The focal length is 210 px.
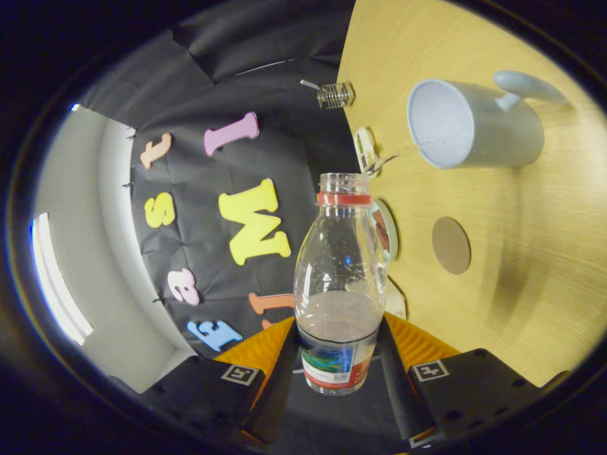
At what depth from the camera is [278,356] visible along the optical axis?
86mm

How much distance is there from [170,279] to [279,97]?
4.047ft

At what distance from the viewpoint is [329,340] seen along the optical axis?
9.9 centimetres

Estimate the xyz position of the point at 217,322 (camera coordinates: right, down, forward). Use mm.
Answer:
(-528, 617, 1015)

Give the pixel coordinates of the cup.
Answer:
(472,123)

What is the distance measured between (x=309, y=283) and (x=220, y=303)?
1087 mm

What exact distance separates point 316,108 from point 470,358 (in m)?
1.022

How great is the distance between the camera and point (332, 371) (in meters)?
0.101

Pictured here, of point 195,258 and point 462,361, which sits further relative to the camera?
point 195,258

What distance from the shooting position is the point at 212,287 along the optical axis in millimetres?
981

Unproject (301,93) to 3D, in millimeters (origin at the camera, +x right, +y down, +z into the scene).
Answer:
(-43, -730, 786)

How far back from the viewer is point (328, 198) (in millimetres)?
105

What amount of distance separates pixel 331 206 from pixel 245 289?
98.3 cm

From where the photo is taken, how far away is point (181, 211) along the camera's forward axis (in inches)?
36.75

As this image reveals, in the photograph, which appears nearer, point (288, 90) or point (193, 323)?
point (288, 90)

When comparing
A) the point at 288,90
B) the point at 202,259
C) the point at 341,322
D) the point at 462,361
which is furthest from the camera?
the point at 202,259

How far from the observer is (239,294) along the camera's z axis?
3.192 ft

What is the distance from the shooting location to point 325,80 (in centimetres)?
75.4
